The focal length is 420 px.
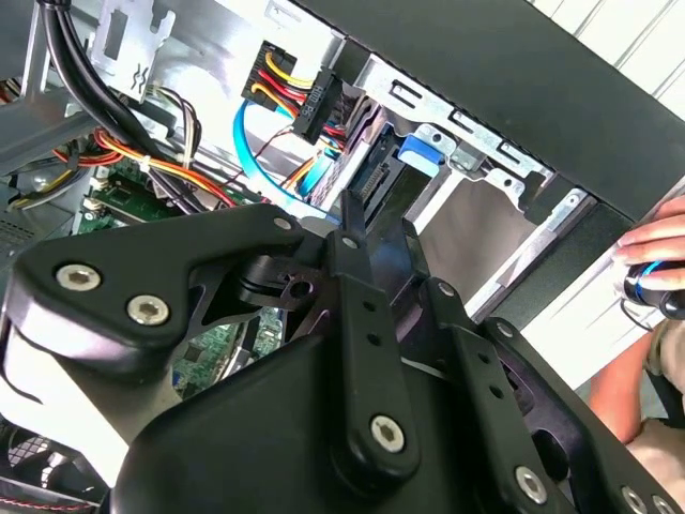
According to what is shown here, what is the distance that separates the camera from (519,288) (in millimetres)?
182

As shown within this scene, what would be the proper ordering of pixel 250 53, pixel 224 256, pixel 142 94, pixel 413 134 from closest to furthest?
pixel 224 256
pixel 413 134
pixel 142 94
pixel 250 53

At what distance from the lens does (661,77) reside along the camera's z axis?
0.303m

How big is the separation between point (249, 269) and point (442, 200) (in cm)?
10.6

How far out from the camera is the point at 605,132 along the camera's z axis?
14.6 cm

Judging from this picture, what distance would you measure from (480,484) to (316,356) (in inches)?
1.40

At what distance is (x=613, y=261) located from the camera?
37.6 cm

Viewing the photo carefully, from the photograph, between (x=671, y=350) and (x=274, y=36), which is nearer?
(x=274, y=36)

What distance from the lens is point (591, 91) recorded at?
5.49 inches

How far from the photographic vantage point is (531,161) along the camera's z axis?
0.517ft

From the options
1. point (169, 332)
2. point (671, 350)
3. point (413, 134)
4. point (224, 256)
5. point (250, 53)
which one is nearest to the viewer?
point (169, 332)

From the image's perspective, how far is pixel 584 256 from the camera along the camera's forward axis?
0.565 ft

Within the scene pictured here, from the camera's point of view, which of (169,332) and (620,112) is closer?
(169,332)

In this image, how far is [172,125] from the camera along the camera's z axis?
12.61 inches

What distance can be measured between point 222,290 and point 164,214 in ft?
0.812

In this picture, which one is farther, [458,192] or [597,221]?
[458,192]

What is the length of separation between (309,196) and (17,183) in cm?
25.8

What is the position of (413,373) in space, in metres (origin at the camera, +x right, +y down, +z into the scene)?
(0.015, 0.025, 0.091)

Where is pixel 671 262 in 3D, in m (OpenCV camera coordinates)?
(0.261, 0.007, 0.331)

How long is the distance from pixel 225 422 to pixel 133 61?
25.2cm

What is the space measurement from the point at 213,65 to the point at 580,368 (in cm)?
45.8

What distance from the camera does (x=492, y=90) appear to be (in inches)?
5.52

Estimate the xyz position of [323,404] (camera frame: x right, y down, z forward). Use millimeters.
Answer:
(-3, 26, 73)
